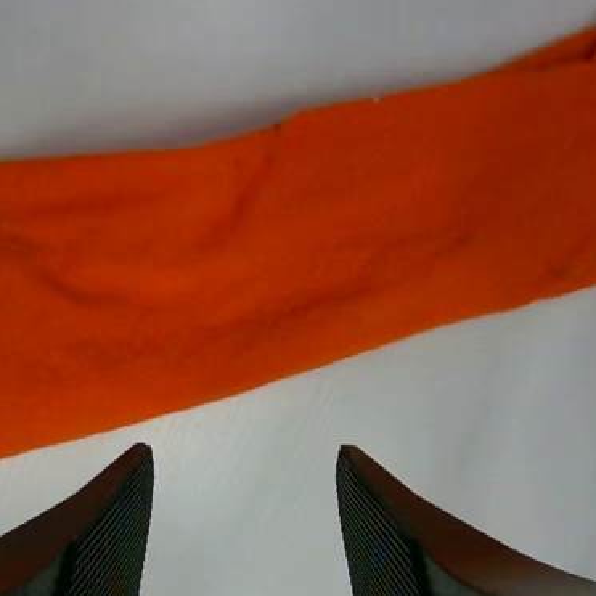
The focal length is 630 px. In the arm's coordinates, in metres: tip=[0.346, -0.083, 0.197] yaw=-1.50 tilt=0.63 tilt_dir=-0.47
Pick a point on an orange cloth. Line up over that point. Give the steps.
Orange cloth: at (50, 301)
Where the gripper would land: (115, 304)
Error right in the image ≈ -0.030 m
Error up in the image ≈ 0.004 m
Image right, in the arm's axes = (cos(yaw), sin(yaw)) = (cos(-1.50), sin(-1.50)) = (0.071, -0.997)
Image up, in the arm's axes = (-sin(yaw), cos(yaw)) = (0.997, 0.071)
Move = error right * image right + error up * image up = -0.030 * (0.071, -0.997) + 0.004 * (0.997, 0.071) = (0.002, 0.030) m
Goal = tip + move = (0.346, -0.083) + (0.002, 0.030) = (0.348, -0.053) m
Length of the move = sqrt(0.002^2 + 0.030^2) = 0.030 m
Lined up already (within 0.02 m)? 0.030 >= 0.02, so no
